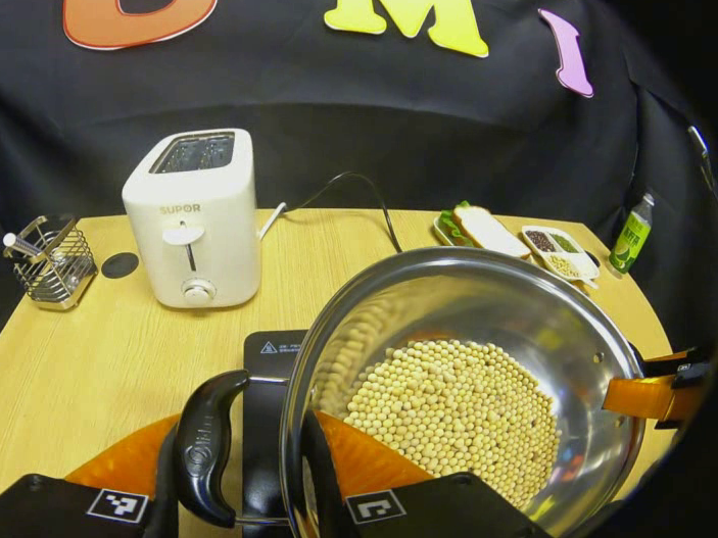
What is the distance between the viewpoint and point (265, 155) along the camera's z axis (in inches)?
19.60

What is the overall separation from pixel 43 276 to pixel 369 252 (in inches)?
15.86

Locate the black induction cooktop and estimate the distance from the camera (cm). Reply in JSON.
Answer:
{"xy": [266, 393], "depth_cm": 20.6}

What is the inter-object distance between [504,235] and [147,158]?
1.652 feet

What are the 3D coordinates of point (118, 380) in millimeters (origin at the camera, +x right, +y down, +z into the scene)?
(-204, 115, 214)

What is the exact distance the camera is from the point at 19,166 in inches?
12.06

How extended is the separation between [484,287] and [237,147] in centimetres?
27.8

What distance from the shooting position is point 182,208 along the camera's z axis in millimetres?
224

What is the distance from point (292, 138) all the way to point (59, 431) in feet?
1.802

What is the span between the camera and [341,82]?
1.499 feet

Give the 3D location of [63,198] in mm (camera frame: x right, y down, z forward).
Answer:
(-508, -157, 391)

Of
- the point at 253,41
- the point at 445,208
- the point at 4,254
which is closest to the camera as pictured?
the point at 4,254

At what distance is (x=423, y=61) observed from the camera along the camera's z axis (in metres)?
0.466

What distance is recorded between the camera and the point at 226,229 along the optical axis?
0.253m

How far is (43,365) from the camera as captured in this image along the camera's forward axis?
19.0 centimetres

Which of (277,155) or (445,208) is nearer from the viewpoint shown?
(277,155)

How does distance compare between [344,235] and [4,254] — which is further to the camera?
[344,235]

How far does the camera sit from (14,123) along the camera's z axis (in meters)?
0.255
